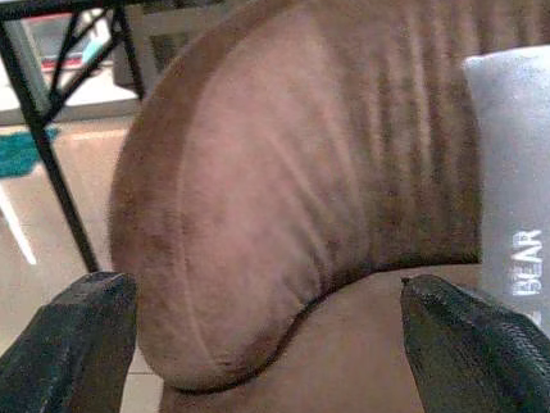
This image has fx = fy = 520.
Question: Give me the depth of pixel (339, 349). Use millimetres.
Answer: about 563 millimetres

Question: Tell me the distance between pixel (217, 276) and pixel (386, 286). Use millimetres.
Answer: about 253 millimetres

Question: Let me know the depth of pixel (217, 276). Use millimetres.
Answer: about 487 millimetres

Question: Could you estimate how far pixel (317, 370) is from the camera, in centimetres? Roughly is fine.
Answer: about 54 centimetres

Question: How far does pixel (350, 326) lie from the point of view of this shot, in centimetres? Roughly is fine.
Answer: about 59 centimetres

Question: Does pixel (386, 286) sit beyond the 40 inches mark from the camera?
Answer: nope

